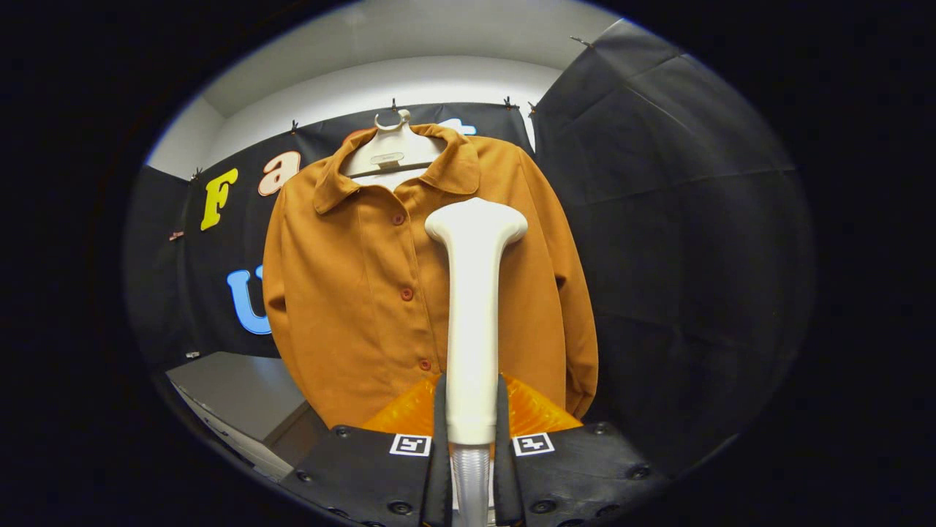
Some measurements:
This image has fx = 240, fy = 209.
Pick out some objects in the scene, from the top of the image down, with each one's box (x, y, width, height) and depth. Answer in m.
- white clothes hanger: [340, 109, 107, 69], 0.302 m
- orange button-up shirt: [263, 124, 334, 303], 0.265 m

